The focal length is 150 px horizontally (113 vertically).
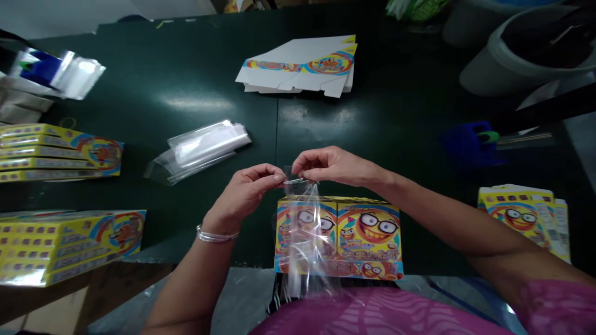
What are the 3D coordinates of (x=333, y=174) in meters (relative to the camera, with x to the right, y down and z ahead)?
(0.047, 0.012, 0.183)

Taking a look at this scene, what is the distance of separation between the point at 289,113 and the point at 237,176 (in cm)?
35.9

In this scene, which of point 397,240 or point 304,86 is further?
point 304,86

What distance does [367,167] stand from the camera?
0.18m

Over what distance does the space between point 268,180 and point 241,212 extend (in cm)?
6.8

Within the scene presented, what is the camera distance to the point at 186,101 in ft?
1.67

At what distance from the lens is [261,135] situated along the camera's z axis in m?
0.46

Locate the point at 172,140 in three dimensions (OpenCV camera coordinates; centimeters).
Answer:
(-38.2, -11.0, 45.2)

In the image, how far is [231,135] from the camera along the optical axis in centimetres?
43.7

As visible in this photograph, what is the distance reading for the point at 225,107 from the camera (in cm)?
49.0

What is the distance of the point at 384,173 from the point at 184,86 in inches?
28.18

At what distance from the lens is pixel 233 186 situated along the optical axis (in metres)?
0.20

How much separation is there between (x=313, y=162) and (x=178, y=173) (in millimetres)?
435

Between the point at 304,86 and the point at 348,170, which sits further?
the point at 304,86

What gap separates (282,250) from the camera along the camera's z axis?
0.810ft

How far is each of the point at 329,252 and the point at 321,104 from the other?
20.00 inches

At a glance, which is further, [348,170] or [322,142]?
[322,142]

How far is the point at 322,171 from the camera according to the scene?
0.19m

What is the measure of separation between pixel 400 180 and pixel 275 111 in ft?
1.43

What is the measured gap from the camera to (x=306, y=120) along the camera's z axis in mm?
452

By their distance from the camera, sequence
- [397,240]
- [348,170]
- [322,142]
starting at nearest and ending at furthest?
[348,170]
[397,240]
[322,142]

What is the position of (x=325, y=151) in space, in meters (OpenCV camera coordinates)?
(0.041, -0.029, 0.198)

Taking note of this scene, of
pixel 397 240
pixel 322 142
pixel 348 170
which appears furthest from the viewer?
pixel 322 142
